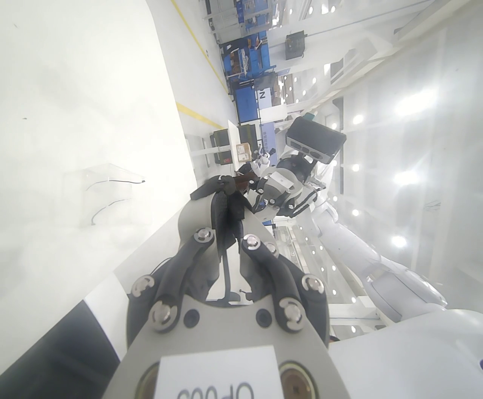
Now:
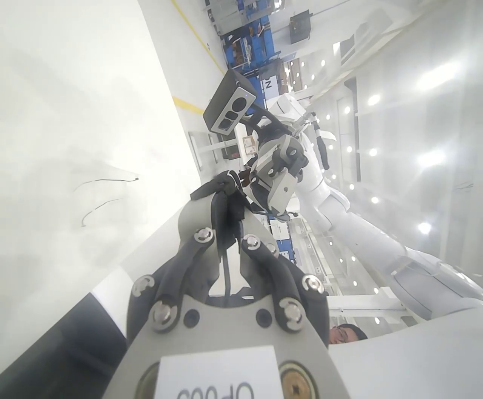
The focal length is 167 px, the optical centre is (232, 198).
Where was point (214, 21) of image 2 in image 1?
[214, 29]
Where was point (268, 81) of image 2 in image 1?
[262, 92]
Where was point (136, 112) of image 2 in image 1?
[144, 116]
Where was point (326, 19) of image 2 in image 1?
[319, 41]
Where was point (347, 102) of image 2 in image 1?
[334, 119]
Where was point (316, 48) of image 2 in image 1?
[309, 66]
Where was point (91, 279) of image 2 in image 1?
[94, 279]
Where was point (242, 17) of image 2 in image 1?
[241, 30]
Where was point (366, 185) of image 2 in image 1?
[348, 198]
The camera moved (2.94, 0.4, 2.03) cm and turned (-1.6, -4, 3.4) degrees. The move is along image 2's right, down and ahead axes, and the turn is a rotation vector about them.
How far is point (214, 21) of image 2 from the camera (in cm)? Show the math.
In image 1: (214, 29)
Lens distortion: small
With the camera's turn undone = (214, 29) rotated by (1.6, 4, -3.4) degrees = (215, 22)
Parallax in x = 215 − 214 = 1 px, too small to triangulate
Estimated depth ≈ 417.3 cm
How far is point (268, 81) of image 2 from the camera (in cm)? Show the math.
In image 1: (262, 92)
Lens distortion: small
With the camera's turn undone = (262, 92) rotated by (1.6, 4, -3.4) degrees = (268, 82)
Parallax in y = 82 − 81 = 1 px, too small to triangulate
Estimated depth ≈ 533.2 cm
